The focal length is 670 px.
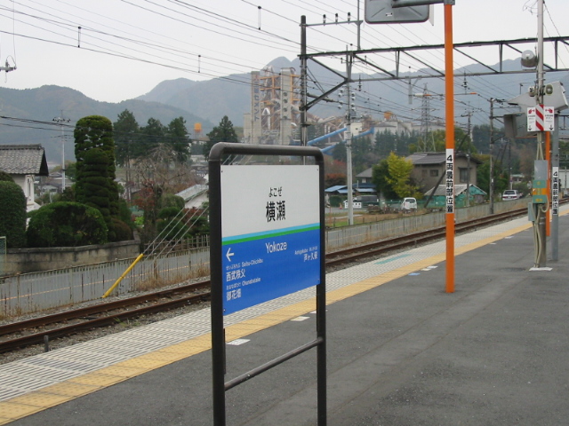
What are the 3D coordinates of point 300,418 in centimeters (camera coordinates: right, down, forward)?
(13, 170, 551)

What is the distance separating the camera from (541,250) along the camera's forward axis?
14062 mm

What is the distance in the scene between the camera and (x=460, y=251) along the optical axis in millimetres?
18828

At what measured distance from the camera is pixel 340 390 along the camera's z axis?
20.4 feet

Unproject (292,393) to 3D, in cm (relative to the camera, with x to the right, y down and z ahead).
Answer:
(7, 166, 614)

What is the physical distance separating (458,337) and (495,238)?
16448 millimetres

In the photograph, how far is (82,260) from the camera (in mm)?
27500

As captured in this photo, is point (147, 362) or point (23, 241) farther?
point (23, 241)

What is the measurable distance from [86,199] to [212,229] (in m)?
28.8

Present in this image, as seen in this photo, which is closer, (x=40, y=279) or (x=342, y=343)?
(x=342, y=343)

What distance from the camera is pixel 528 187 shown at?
79375 millimetres

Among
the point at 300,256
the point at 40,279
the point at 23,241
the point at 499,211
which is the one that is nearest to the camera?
the point at 300,256

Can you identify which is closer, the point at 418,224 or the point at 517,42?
the point at 517,42

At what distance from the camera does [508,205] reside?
48.2 metres

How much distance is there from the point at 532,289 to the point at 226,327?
5.57 meters

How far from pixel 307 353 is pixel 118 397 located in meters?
2.26

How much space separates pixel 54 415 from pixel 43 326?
5.98m

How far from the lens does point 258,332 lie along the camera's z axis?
869 centimetres

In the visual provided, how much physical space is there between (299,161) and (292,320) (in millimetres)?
5041

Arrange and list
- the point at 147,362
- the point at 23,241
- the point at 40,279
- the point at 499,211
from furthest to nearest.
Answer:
the point at 499,211, the point at 23,241, the point at 40,279, the point at 147,362

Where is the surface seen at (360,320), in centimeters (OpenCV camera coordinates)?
(106, 151, 933)

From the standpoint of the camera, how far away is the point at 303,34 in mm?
23344

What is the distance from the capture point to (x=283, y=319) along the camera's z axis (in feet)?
31.3
